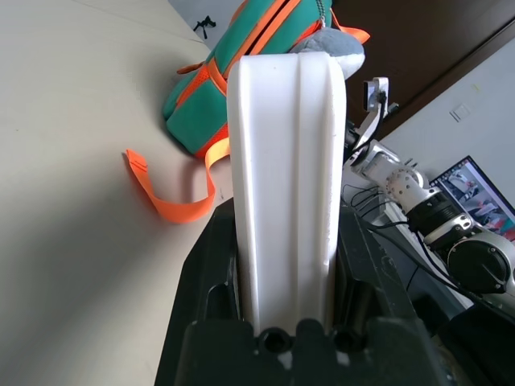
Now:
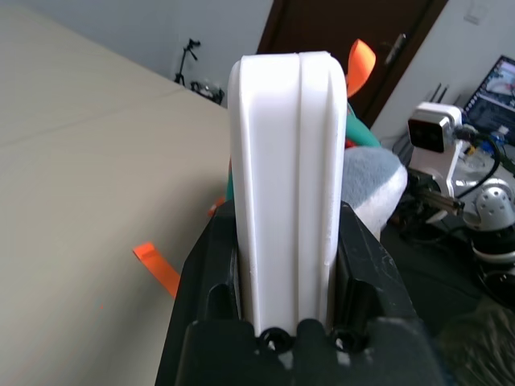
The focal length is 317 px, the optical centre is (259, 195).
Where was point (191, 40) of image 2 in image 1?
[208, 18]
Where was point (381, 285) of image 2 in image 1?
on the gripper
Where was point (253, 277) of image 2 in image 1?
moved
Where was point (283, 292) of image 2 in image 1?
moved
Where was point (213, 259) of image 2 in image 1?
on the gripper
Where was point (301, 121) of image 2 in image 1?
moved
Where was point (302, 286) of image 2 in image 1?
moved
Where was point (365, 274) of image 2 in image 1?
on the gripper
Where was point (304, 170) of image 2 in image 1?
moved
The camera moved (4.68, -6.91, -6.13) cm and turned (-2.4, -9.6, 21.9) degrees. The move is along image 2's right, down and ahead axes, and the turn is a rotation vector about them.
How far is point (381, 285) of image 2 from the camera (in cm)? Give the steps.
In image 1: it moves with the camera, so can't triangulate
Estimated depth: about 7.4 cm
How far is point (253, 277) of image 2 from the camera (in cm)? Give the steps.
In image 1: it moved, so can't triangulate
Estimated depth: about 9.0 cm
